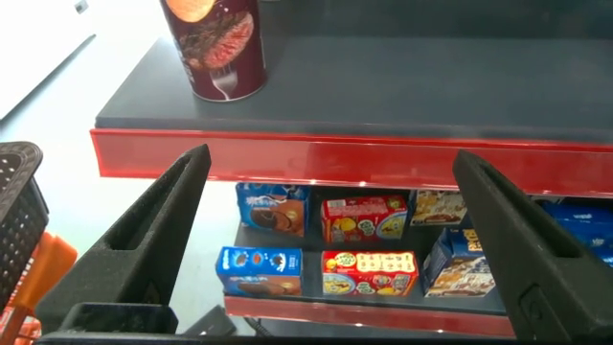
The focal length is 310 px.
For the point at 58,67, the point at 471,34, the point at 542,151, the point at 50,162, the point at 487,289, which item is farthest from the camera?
the point at 58,67

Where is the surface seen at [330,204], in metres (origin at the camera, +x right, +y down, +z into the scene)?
(0.042, 0.052, 0.563)

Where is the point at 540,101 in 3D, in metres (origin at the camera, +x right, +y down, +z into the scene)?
(0.177, -0.057, 0.236)

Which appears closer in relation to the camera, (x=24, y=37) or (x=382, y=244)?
(x=382, y=244)

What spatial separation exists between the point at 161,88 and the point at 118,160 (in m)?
0.068

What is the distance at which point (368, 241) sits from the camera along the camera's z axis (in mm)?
604

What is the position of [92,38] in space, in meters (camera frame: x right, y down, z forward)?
(-1.587, -1.009, 2.277)

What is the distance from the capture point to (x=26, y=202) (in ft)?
0.946

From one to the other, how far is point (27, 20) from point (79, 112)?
0.773m

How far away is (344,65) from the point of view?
0.900ft

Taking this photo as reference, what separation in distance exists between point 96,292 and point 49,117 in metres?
2.262

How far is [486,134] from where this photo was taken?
21.8 centimetres

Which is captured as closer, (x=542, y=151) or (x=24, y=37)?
(x=542, y=151)

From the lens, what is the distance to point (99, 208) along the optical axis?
1.393 metres

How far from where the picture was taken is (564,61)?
0.273m

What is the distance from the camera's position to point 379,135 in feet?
0.735

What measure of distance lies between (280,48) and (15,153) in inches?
10.87

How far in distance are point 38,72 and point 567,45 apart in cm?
266.7

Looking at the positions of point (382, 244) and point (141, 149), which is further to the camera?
point (382, 244)

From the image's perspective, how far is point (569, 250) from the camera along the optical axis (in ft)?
0.263

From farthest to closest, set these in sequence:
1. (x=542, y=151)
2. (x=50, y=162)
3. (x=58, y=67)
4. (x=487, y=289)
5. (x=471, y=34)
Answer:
(x=58, y=67) > (x=50, y=162) > (x=487, y=289) > (x=471, y=34) > (x=542, y=151)

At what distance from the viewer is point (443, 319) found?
52.9cm
